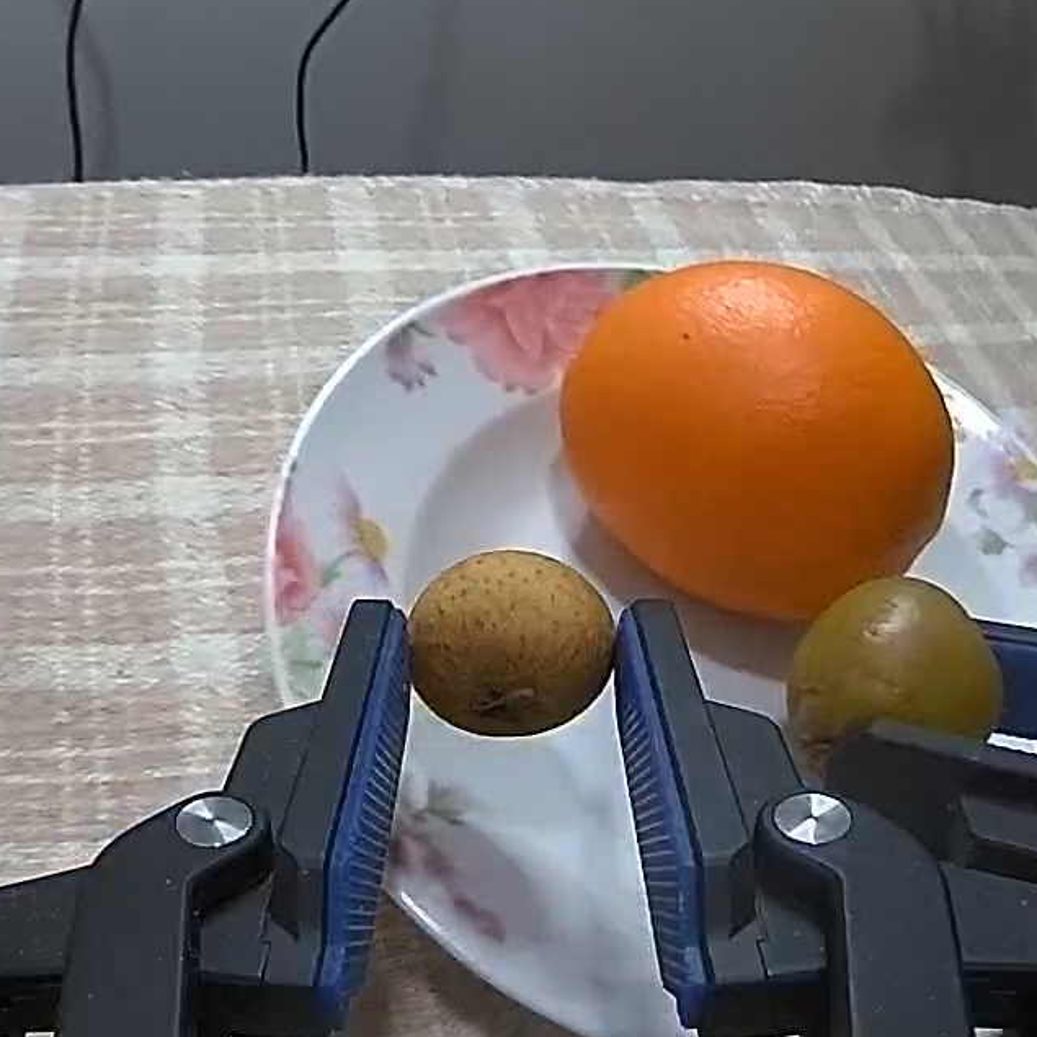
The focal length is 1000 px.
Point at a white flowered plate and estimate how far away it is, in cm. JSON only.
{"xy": [355, 466], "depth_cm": 17.6}
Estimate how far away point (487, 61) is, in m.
0.484
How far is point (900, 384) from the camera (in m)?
0.168
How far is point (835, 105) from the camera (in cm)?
56.9
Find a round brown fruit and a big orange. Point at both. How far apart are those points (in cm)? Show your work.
Round brown fruit: at (510, 640), depth ~ 11.8 cm
Big orange: at (755, 433), depth ~ 16.4 cm
Difference in the image plane ~ 4.6 cm
Depth difference = 16.4 - 11.8 = 4.6 cm
Distance = sqrt(difference in the image plane**2 + depth difference**2) = sqrt(4.6**2 + 4.6**2) = 6.5 cm
